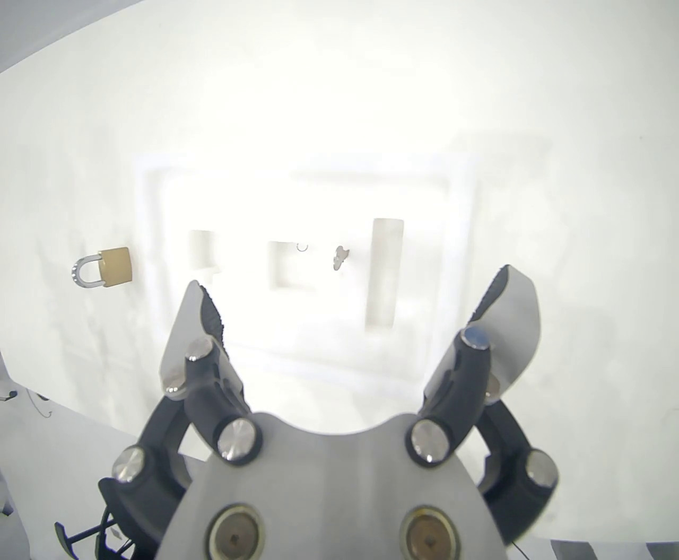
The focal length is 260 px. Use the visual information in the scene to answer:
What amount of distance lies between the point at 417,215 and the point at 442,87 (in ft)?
0.356

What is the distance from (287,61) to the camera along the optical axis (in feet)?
0.725

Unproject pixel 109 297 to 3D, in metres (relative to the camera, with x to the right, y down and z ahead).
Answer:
(-0.324, 0.040, 0.338)

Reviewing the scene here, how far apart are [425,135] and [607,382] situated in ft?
0.880

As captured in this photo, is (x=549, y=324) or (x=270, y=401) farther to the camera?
(x=270, y=401)

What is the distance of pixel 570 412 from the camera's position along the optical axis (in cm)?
22.0

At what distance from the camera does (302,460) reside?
0.055m

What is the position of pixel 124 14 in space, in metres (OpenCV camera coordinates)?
(-0.243, -0.286, 0.247)

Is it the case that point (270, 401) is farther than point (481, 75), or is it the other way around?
point (270, 401)

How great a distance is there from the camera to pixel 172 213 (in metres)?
0.241

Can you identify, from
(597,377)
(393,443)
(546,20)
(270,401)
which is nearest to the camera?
(393,443)

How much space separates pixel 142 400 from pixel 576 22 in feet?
2.138

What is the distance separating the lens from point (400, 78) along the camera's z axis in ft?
0.665

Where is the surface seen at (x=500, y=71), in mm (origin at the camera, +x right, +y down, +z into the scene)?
(123, -151, 185)

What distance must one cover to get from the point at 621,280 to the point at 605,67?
0.165 m

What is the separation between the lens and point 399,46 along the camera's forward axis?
0.198 m

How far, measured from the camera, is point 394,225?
19.6 cm

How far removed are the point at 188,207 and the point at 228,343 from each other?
0.459ft

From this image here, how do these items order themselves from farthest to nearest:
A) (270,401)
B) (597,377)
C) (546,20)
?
1. (270,401)
2. (597,377)
3. (546,20)

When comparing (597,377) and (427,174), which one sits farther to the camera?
(597,377)

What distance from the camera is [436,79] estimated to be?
0.646ft

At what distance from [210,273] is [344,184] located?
0.158 metres

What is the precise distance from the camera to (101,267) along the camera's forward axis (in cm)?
28.5
